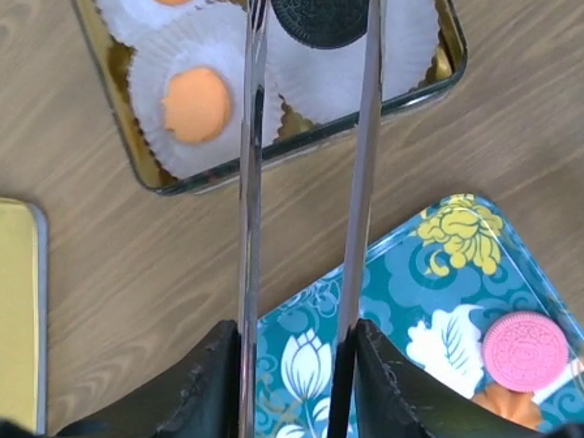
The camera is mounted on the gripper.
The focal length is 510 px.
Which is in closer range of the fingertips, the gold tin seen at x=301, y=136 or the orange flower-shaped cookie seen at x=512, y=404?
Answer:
gold tin
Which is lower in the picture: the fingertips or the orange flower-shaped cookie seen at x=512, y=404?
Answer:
the orange flower-shaped cookie seen at x=512, y=404
